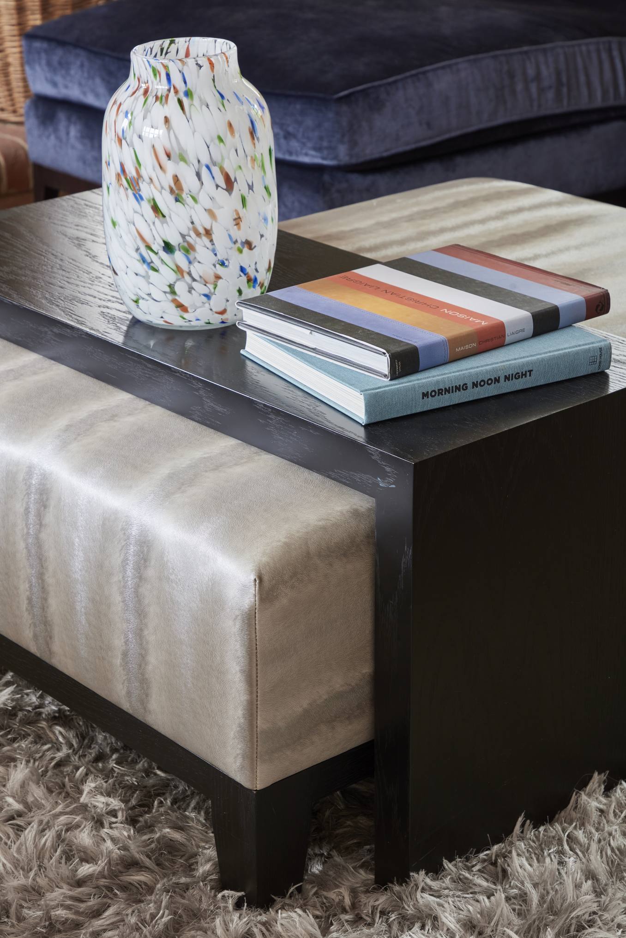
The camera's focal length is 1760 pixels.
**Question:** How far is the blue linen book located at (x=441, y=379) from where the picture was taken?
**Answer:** 1.55 m

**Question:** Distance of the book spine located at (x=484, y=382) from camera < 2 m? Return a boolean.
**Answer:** true

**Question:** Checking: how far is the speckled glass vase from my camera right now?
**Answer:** 1.69 m

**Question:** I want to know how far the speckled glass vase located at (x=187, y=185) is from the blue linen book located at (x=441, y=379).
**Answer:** 0.33 m

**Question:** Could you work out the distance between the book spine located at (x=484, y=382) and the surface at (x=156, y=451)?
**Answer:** 0.31 m

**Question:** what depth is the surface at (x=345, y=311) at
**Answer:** 1.62 m

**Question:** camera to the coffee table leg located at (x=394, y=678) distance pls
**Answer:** 1.53 m

